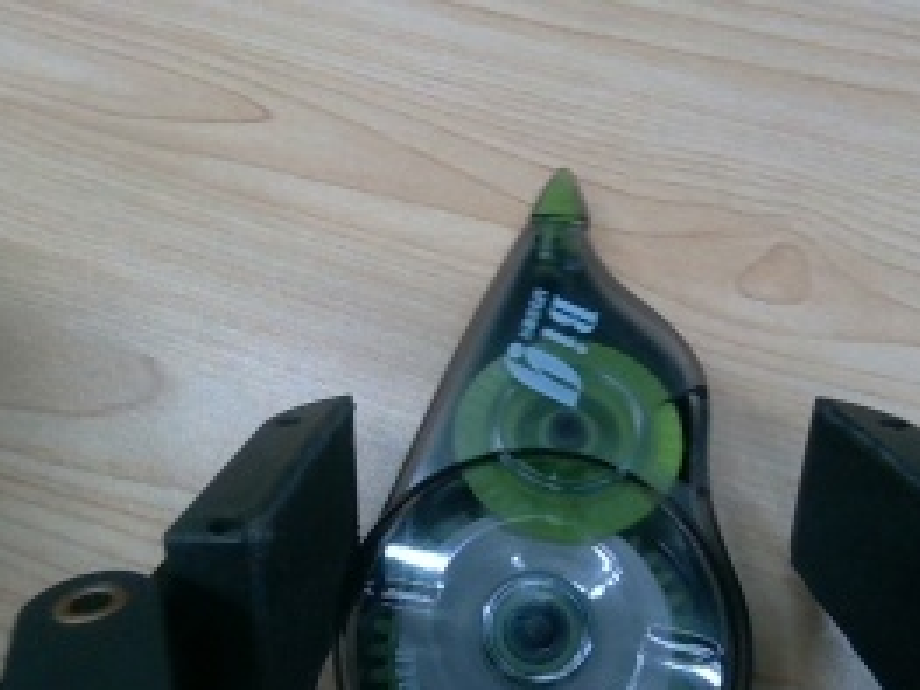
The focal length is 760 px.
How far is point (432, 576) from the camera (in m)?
0.094
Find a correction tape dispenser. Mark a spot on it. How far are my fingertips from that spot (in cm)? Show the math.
Where the fingertips would meet: pixel (562, 464), depth ≈ 11.2 cm
Correction tape dispenser: pixel (550, 562), depth ≈ 9.3 cm
Ahead = object depth − fingertip depth = 9.3 − 11.2 = -1.9 cm
Right of the fingertips ≈ -0.3 cm
Down from the fingertips ≈ 1.1 cm
Distance = √(ahead² + right² + down²) = √((-1.9)² + (-0.3)² + 1.1²) = 2.2 cm
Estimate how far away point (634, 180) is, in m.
0.145
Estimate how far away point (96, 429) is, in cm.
12.0
